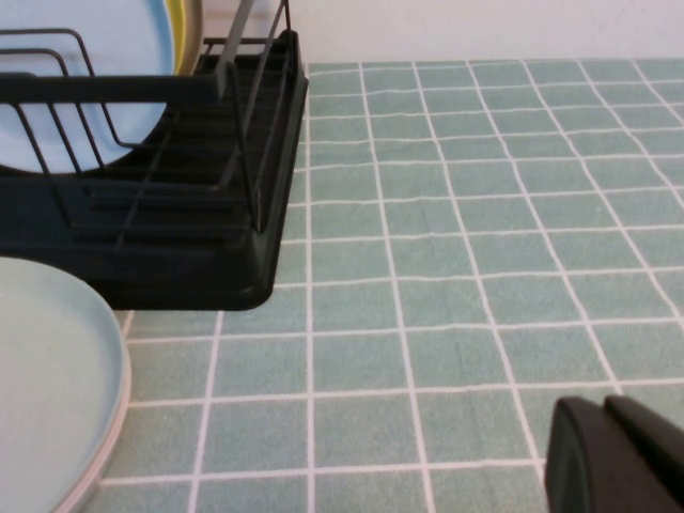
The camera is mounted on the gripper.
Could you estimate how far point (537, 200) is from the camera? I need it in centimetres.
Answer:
It's 44.4 cm away.
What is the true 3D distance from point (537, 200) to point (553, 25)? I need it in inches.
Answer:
Approximately 8.9 in.
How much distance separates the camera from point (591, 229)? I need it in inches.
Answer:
Roughly 16.6 in.
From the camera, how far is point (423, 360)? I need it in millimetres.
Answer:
It's 343 mm away.
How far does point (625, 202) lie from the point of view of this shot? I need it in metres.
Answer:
It's 0.442 m away.
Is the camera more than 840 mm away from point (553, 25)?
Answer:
nope
